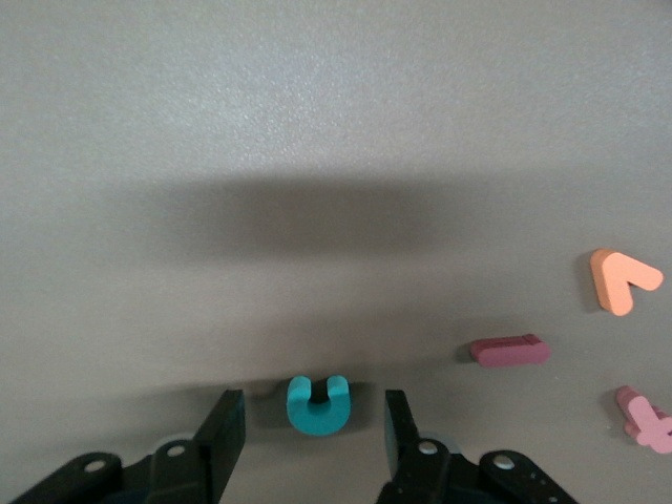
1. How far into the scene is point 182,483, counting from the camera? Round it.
roughly 4 in
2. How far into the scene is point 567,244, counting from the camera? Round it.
roughly 6 in
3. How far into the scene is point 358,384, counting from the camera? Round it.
roughly 6 in
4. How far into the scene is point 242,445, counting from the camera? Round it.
roughly 6 in
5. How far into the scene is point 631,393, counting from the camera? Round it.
roughly 7 in
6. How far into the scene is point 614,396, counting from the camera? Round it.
roughly 7 in
